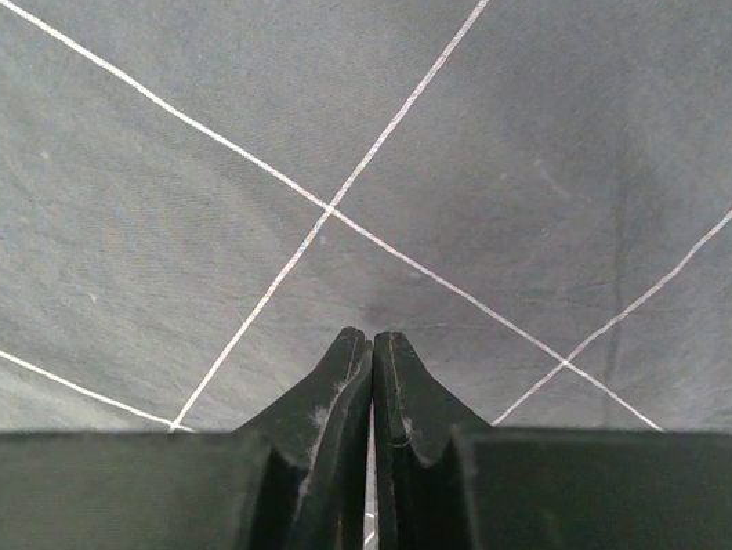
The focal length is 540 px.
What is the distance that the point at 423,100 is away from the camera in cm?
12.3

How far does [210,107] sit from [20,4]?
0.044 metres

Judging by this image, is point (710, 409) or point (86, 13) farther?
point (710, 409)

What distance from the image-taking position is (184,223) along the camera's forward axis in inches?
5.60

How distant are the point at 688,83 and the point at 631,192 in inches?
1.07

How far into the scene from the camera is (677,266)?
14.1cm

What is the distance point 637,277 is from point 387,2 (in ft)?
0.312

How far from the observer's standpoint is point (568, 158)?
0.420 feet

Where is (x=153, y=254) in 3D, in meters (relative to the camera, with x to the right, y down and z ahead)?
(-0.057, -0.005, 0.147)

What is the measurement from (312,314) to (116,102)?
7.3cm

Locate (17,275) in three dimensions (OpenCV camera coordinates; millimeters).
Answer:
(-97, 0, 152)

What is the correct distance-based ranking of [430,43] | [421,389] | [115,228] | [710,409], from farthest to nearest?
[710,409] → [115,228] → [430,43] → [421,389]

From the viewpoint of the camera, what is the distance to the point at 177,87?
0.407ft

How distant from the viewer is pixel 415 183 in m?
0.133

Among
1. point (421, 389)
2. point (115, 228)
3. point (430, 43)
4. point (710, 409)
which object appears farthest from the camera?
point (710, 409)

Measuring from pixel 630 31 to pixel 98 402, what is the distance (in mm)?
182

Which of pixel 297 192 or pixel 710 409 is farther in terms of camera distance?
pixel 710 409

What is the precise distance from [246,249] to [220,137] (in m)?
0.030

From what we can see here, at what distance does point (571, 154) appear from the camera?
0.128 m

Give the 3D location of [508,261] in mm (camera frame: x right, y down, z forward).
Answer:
(38, -4, 143)

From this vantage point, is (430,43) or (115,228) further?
(115,228)

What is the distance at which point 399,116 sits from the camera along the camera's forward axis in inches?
4.92

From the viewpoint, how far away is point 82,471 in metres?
0.031
